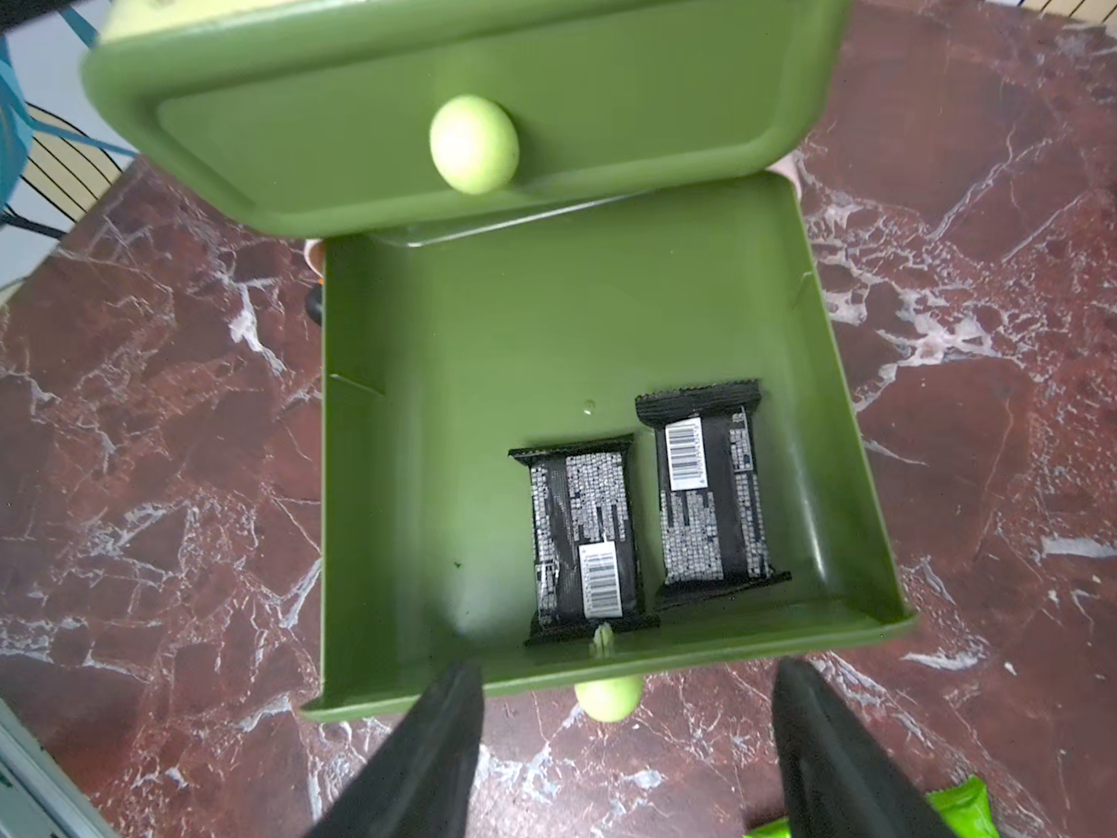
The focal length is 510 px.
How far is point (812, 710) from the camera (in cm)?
7.9
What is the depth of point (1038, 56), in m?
0.36
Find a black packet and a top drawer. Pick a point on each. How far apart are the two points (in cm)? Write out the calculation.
Black packet: pixel (715, 544), depth ≈ 19.9 cm
Top drawer: pixel (648, 55), depth ≈ 13.3 cm
Difference across the image ≈ 13.9 cm
Depth difference = 19.9 − 13.3 = 6.6 cm
Distance = √(difference across the image² + depth difference²) = √(13.9² + 6.6²) = 15.4 cm
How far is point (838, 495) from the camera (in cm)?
19.2
